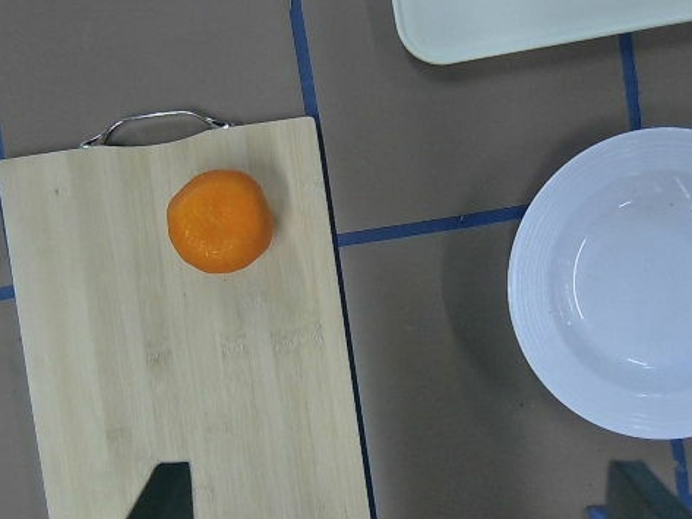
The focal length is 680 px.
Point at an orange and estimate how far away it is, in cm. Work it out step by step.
Location: (220, 220)
Edges: (172, 245), (265, 199)
Span in the image = sqrt((265 - 172)**2 + (245 - 199)**2) = 104 px
Real span ~ 7.0 cm
Distance from the camera = focal length * real span / span in the image = 680 * 7.0 / 104 = 45.8 cm
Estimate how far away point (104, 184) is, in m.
0.515
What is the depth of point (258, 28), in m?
0.514
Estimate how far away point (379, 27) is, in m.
0.513
